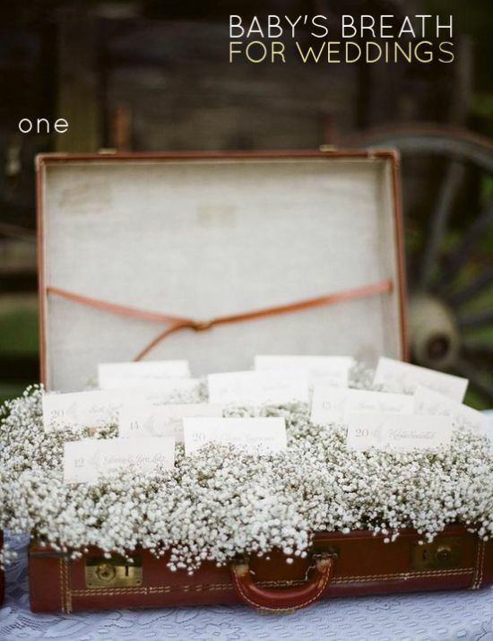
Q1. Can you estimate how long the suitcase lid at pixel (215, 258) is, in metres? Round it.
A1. 0.5

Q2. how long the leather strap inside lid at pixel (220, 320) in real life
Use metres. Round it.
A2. 0.5

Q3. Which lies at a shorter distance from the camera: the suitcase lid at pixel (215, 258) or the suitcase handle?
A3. suitcase handle

